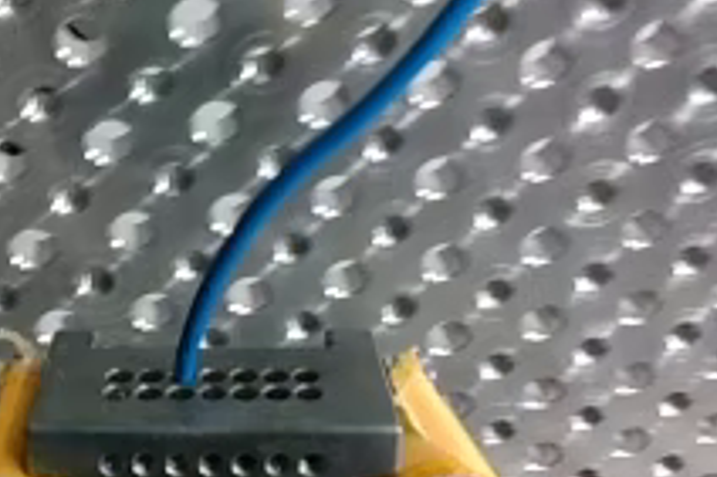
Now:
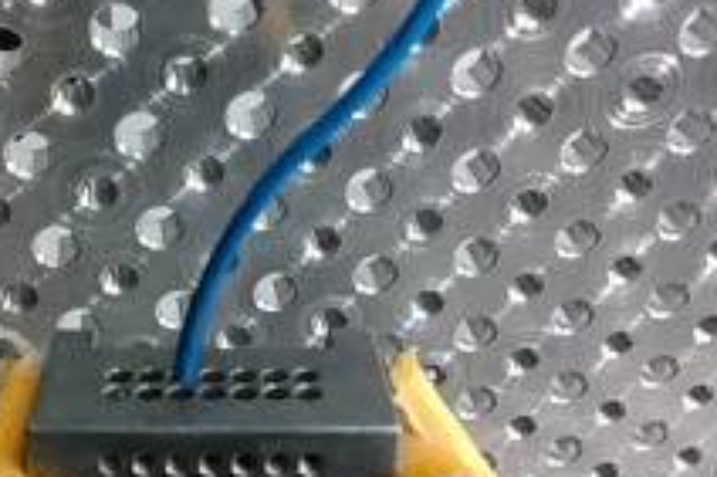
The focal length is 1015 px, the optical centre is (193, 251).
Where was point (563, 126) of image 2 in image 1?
[523, 137]
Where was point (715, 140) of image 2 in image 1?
[676, 151]
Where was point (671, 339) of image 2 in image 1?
[645, 346]
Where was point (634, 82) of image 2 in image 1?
[591, 94]
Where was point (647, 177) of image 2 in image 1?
[611, 187]
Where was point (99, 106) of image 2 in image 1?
[68, 114]
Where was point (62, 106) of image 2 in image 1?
[32, 114]
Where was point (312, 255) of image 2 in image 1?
[282, 259]
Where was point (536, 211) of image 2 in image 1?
[502, 218]
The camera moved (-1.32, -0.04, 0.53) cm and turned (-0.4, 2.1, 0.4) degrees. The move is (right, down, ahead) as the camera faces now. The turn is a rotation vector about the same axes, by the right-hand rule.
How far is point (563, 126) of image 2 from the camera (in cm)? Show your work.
Same point in image 1: (523, 137)
Lens distortion: small
Corrected for the turn = (523, 137) rotated by (0.4, -2.1, -0.4) degrees = (482, 129)
Disparity in x = 482 - 563 = -81 px
Pixels from centre = 482 - 193 = 289 px
Depth = (focal length * move right - pixels from centre * move ahead) / disparity = (1015 * (-1.32) - 289 * 0.53) / (-81) = (-1339.8 - 153.17) / (-81) = -1492.97 / (-81) = 18.4 cm
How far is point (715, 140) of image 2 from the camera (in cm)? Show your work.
Same point in image 1: (676, 151)
Lens distortion: small
Corrected for the turn = (676, 151) rotated by (0.4, -2.1, -0.4) degrees = (631, 142)
Disparity in x = 631 - 715 = -84 px
Pixels from centre = 631 - 193 = 438 px
Depth = (focal length * move right - pixels from centre * move ahead) / disparity = (1015 * (-1.32) - 438 * 0.53) / (-84) = (-1339.8 - 232.14) / (-84) = -1571.94 / (-84) = 18.7 cm
